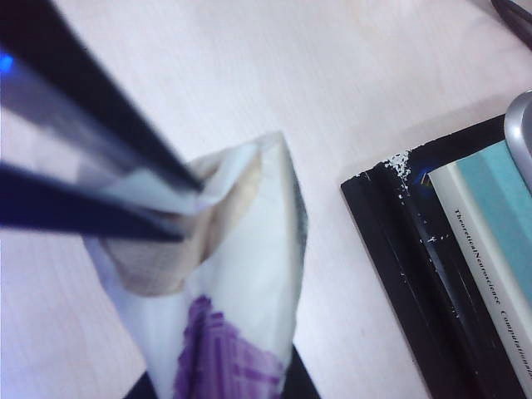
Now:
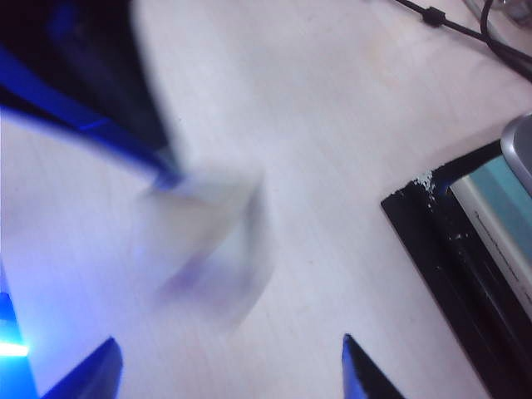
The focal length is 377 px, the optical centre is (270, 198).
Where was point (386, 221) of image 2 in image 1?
[344, 208]
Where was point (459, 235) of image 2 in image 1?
[432, 237]
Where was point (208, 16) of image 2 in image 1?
out of view
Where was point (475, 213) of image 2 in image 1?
[456, 211]
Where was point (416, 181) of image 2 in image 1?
[387, 163]
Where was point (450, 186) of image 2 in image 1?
[429, 174]
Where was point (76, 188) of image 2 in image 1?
out of view
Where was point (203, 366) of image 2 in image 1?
[89, 384]
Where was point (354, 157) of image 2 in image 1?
[314, 124]
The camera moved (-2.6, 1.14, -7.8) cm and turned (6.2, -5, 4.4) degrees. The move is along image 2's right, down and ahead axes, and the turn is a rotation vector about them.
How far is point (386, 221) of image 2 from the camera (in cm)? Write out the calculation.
Match in image 1: (344, 208)
Lens distortion: small
Without the rotation = (344, 208) rotated by (-6.2, 5, -4.4) degrees = (382, 243)
Parallax in y = 243 - 221 = 22 px
Pixels from centre = 243 - 198 = 45 px
Depth = (focal length · move down - pixels from centre · move ahead) / parallax = (377 · 1.14 - 45 · (-7.8)) / 22 = (429.78 - (-351)) / 22 = 780.78 / 22 = 35.5 cm
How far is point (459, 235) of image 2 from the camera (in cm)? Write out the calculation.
Match in image 1: (432, 237)
Lens distortion: small
Without the rotation = (432, 237) rotated by (-6.2, 5, -4.4) degrees = (480, 267)
Parallax in y = 267 - 235 = 32 px
Pixels from centre = 267 - 198 = 69 px
Depth = (focal length · move down - pixels from centre · move ahead) / parallax = (377 · 1.14 - 69 · (-7.8)) / 32 = (429.78 - (-538.2)) / 32 = 967.98 / 32 = 30.2 cm
